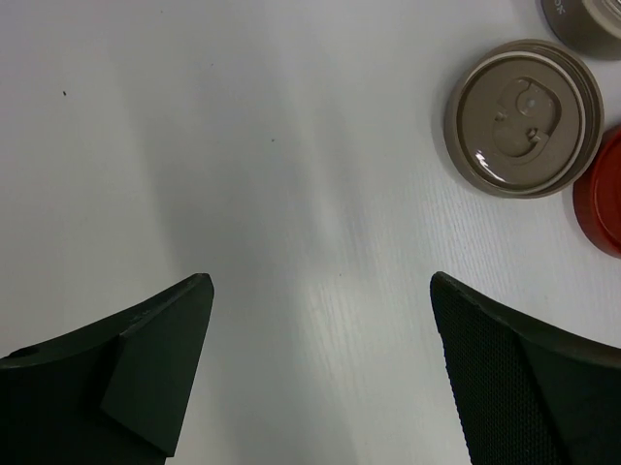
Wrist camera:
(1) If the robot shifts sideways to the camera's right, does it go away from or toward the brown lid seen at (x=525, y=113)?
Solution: toward
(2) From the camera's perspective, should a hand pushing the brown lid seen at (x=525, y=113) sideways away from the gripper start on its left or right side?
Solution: left
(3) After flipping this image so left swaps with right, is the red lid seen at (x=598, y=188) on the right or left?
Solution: left
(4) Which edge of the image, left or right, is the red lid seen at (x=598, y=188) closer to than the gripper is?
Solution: right
